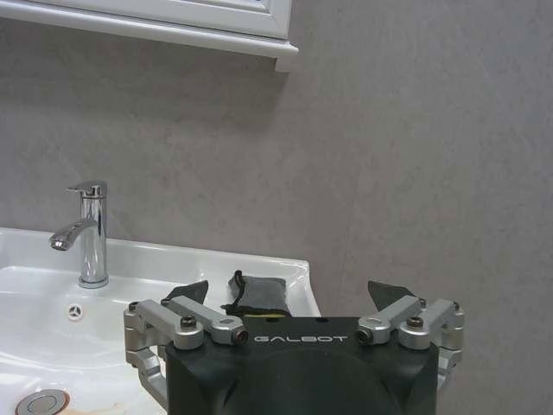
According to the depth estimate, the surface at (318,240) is 69 cm from the camera.
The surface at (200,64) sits 62 cm from the camera.
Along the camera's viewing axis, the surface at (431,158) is 67 cm out.
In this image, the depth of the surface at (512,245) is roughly 71 cm.
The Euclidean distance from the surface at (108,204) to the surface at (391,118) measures 58 cm.
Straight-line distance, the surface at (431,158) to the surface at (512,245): 27 cm.
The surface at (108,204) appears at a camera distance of 65 cm.
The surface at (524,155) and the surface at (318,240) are 46 cm apart.
